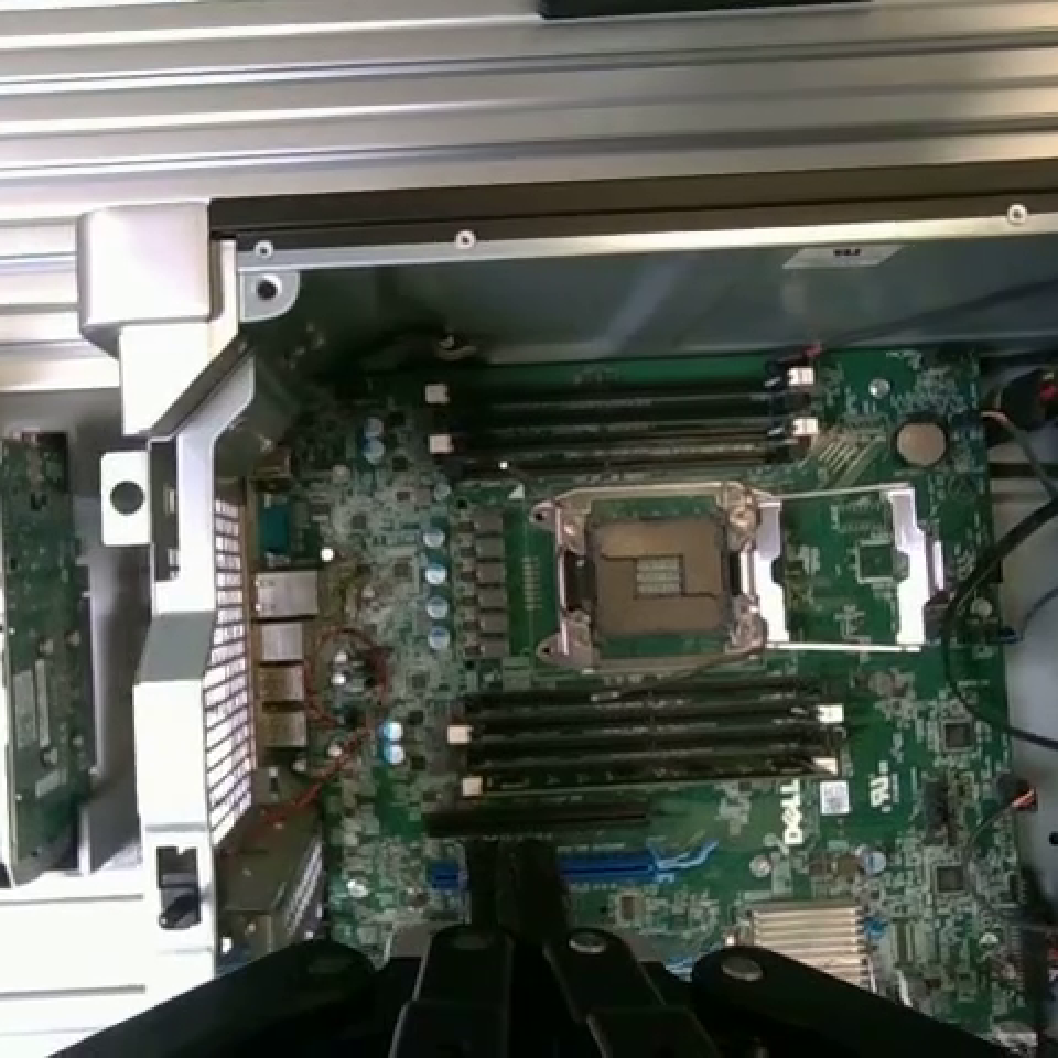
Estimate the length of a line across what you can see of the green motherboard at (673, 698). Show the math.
Physical size ≈ 26.4 cm
Opposite edges: (308, 708), (947, 691)
Size in the image = √((947 − 308)² + (708 − 691)²) = 639 px
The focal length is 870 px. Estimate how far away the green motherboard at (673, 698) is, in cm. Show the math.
Depth = focal length × physical size ÷ size in the image = 870 × 26.4 ÷ 639 = 35.9 cm
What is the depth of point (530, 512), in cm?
36.0
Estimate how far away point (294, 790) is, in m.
0.350
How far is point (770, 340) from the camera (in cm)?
34.2
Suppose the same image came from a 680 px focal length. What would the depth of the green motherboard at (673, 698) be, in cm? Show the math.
Depth = focal length × physical size ÷ size in the image = 680 × 26.4 ÷ 639 = 28.1 cm
